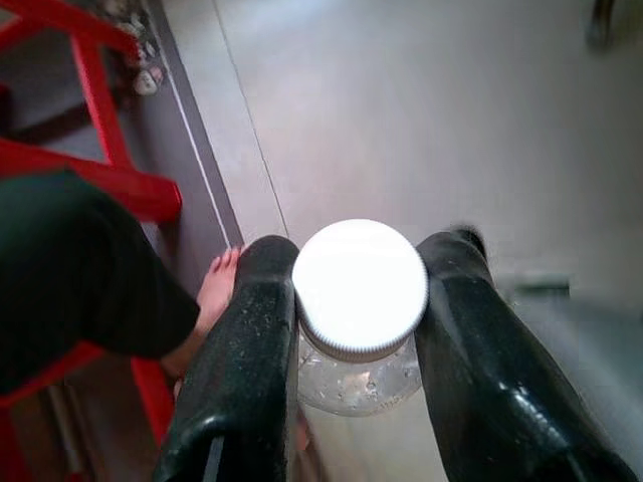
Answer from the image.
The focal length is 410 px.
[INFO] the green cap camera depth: not in frame
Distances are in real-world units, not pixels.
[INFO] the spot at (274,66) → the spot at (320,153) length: 165 mm
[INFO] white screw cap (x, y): (360,287)
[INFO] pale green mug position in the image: can't see any pale green mug
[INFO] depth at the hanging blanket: not in this picture
